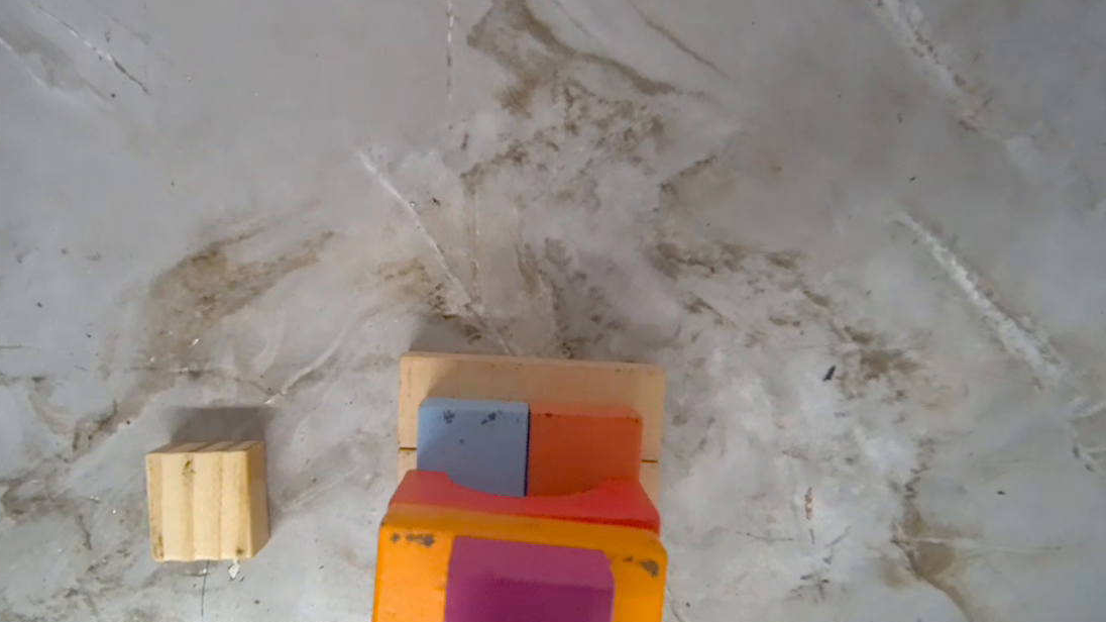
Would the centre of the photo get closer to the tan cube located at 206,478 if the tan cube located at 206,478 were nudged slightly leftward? No.
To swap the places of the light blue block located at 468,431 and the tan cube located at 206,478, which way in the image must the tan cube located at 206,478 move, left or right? Right.
